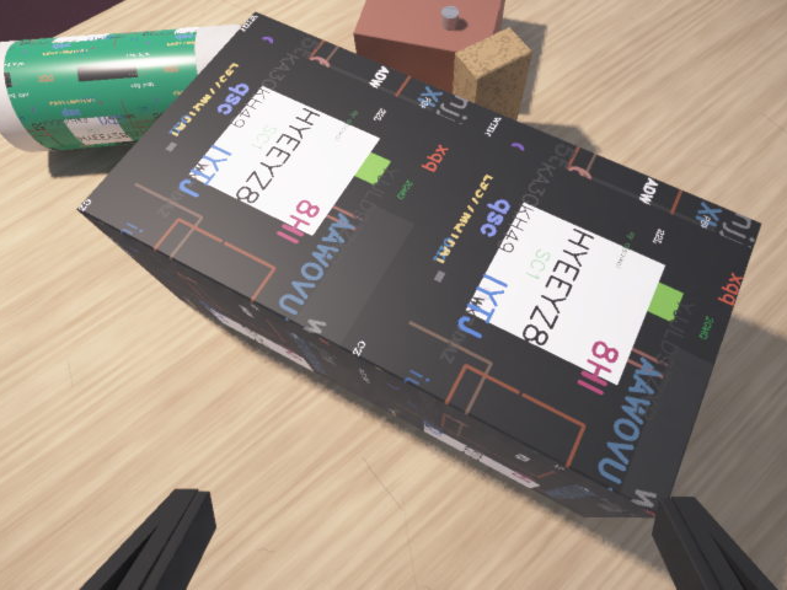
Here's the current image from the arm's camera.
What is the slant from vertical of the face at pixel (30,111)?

About 32°.

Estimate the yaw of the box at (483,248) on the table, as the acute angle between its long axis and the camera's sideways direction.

About 29°.

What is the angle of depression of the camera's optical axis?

About 68°.

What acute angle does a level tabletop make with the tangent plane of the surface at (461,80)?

About 90°.

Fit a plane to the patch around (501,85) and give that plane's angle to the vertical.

About 0°.

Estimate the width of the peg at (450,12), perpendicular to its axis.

About 1 cm.

